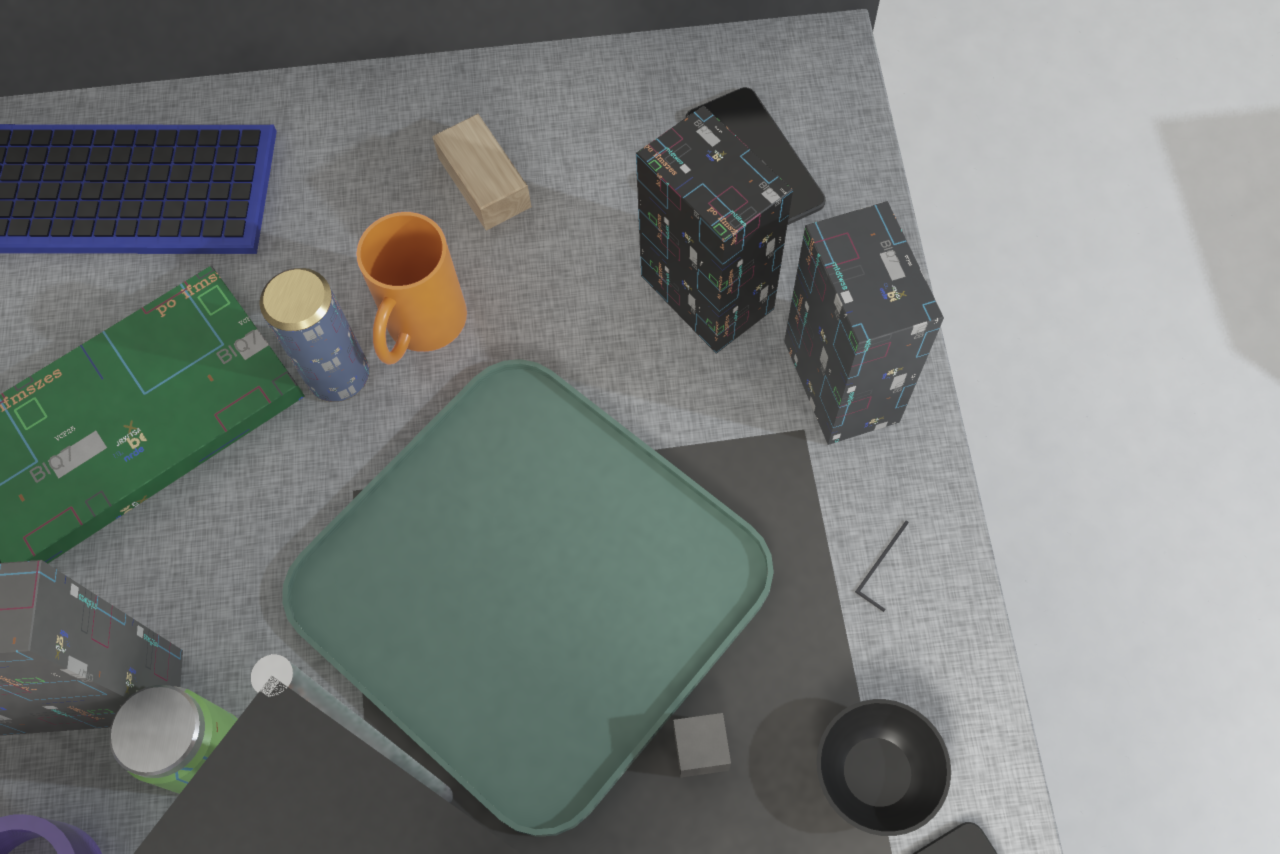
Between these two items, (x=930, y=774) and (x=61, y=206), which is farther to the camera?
(x=61, y=206)

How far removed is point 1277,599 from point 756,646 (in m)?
1.051

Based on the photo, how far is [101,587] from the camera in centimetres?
96.8

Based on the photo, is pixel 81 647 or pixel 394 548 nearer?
pixel 81 647

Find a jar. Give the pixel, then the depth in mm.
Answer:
(167, 734), 818 mm

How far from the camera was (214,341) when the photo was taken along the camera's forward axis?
1.025 metres

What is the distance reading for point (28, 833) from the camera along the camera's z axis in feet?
2.872

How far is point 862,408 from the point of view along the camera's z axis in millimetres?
950

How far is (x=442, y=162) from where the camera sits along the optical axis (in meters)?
1.110

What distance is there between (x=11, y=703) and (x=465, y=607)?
31.4cm

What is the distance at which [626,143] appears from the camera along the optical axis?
112.2cm

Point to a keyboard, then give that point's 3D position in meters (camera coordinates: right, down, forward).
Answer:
(133,188), at (-0.446, -0.210, 1.094)

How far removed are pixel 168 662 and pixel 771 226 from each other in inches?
21.55

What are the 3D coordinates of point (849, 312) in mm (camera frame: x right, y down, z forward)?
(143, -78, 846)

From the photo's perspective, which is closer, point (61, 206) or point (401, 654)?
point (401, 654)

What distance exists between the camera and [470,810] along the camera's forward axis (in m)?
0.895

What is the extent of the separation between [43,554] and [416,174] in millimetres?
444

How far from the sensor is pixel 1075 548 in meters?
1.692

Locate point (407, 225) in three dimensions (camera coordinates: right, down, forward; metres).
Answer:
(-0.185, -0.160, 0.986)
